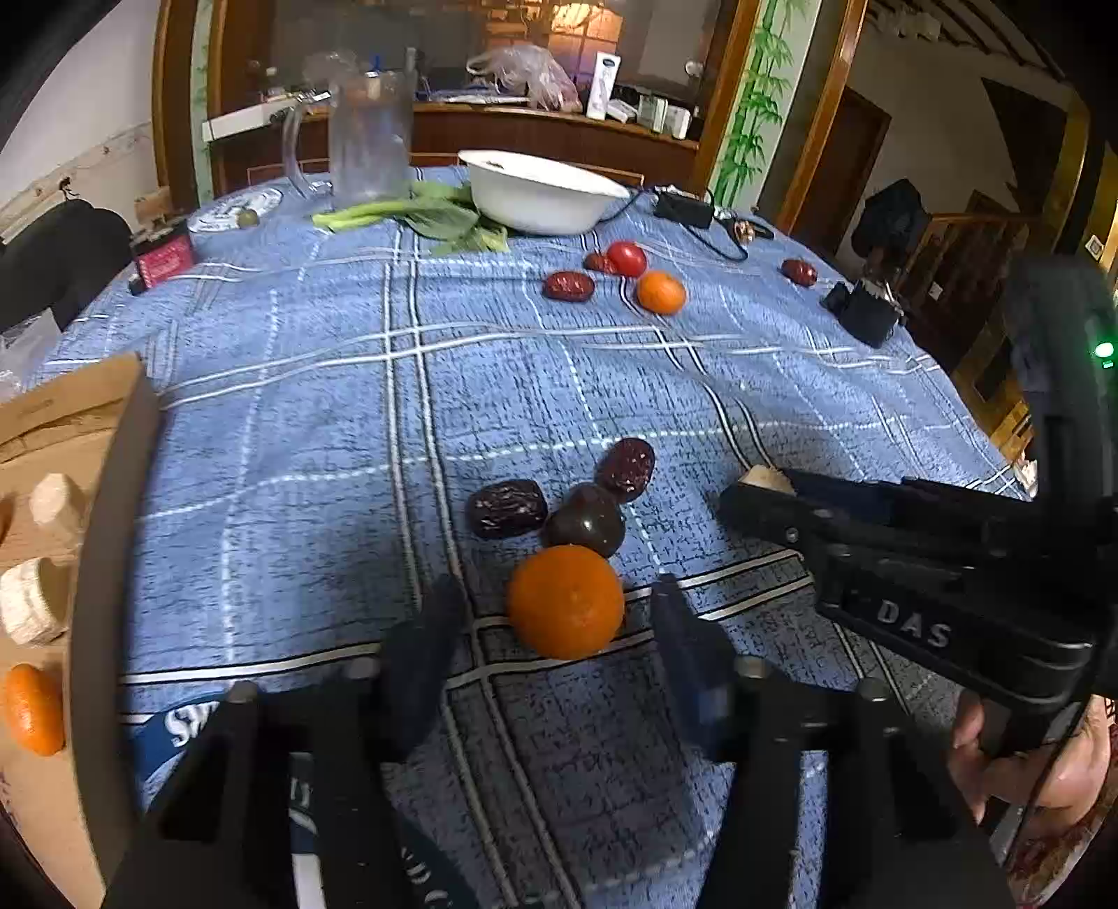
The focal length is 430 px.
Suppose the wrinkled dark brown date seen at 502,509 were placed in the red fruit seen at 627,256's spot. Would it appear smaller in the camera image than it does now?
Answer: yes
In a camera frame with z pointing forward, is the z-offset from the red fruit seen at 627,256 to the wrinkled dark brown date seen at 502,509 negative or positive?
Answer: negative
